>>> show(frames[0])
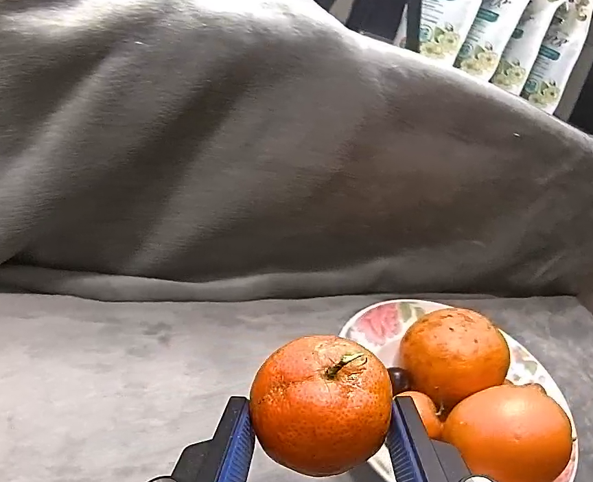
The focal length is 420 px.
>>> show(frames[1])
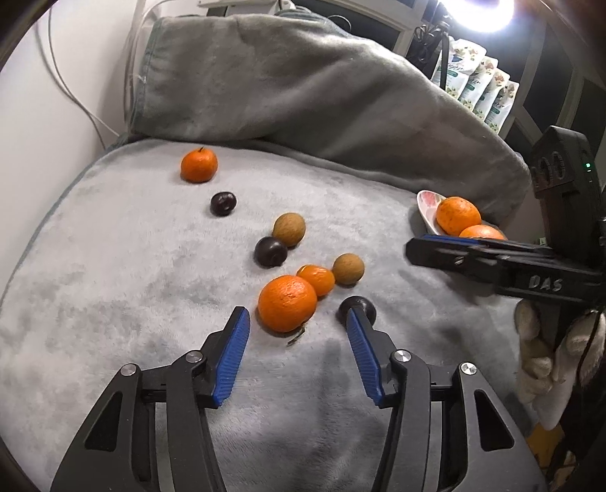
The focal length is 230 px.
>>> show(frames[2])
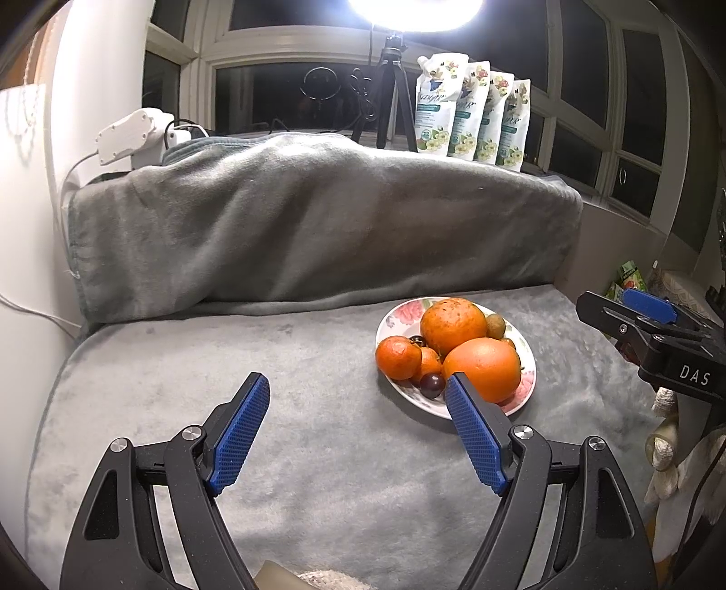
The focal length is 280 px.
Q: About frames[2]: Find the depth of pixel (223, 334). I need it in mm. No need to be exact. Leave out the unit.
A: 306
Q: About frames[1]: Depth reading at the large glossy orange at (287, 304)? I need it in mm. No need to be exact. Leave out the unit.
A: 129
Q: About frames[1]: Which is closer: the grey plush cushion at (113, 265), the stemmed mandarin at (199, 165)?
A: grey plush cushion
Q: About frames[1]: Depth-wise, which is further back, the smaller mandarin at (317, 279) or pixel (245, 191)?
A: pixel (245, 191)
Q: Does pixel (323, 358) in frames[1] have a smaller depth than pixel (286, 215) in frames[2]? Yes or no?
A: Yes
